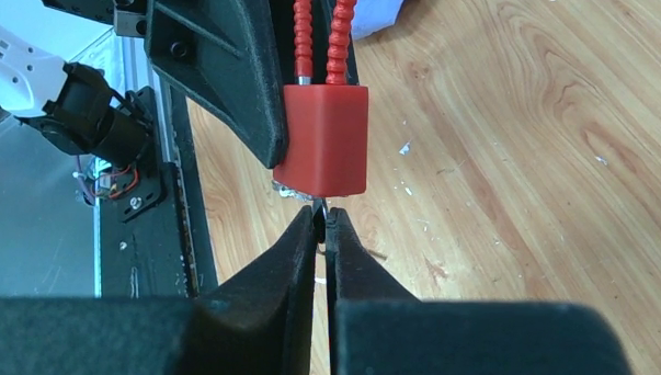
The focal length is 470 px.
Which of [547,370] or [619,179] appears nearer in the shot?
[547,370]

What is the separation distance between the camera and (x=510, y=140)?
15.09 inches

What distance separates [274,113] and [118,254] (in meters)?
0.494

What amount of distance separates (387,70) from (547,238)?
0.229 meters

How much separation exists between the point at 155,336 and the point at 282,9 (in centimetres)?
14.9

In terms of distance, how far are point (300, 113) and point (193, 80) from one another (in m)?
0.062

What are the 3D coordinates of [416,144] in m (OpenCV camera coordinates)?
(0.078, -0.040, 0.426)

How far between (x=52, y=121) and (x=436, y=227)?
1.317ft

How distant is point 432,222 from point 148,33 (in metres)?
0.278

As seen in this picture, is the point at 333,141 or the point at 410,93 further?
the point at 410,93

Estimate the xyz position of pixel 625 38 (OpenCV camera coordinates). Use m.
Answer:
(0.240, -0.120, 0.366)

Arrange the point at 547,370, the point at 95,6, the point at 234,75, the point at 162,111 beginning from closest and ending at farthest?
the point at 547,370 → the point at 234,75 → the point at 95,6 → the point at 162,111

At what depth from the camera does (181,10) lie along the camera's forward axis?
16.7cm

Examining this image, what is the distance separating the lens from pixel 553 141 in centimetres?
36.5

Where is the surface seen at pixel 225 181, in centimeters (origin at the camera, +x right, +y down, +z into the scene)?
(-11.6, -0.7, 52.9)

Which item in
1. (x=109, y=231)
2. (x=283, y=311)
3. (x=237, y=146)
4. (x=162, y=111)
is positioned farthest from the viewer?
(x=162, y=111)

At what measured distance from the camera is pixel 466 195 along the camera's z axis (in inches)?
15.16

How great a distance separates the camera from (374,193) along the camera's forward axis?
0.429 m

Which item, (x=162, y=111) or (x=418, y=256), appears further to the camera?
(x=162, y=111)

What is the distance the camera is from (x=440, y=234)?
0.384 meters

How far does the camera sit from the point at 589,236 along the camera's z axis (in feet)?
1.080

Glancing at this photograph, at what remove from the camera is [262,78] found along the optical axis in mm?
137

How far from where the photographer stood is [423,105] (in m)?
0.438
